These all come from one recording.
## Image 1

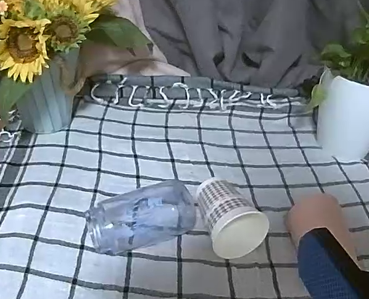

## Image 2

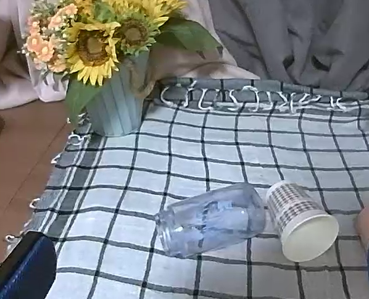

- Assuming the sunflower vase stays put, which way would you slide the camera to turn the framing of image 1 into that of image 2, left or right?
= left
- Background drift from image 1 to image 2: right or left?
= right
